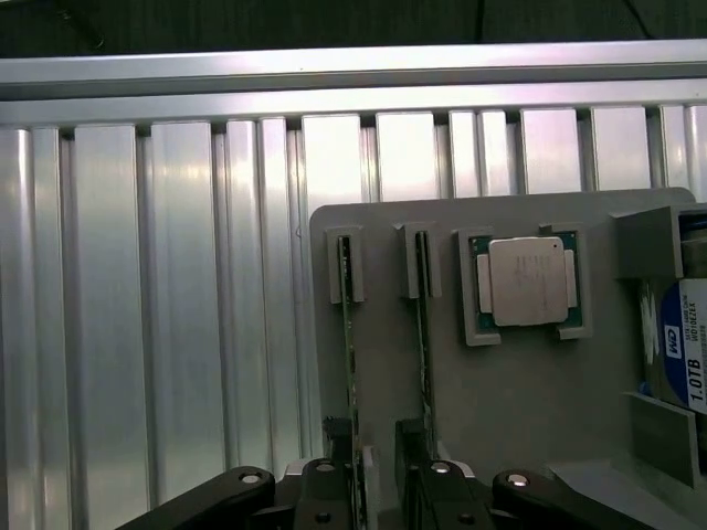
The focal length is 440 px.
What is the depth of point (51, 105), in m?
0.227
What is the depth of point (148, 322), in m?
0.227
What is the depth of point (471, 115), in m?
0.237
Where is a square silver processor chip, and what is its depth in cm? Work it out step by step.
Pixel: (528, 281)
Edges: (525, 237), (531, 325)
Size in the image = sqrt((531 - 525)^2 + (325 - 237)^2) = 88 px
True size: about 4.3 cm
Depth = focal length * true size / size in the image = 440 * 4.3 / 88 = 21.5 cm
